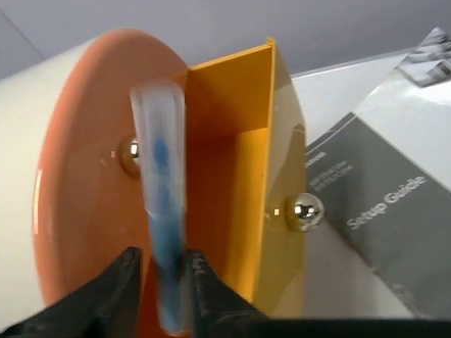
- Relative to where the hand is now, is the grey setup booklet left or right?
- Right for the grey setup booklet.
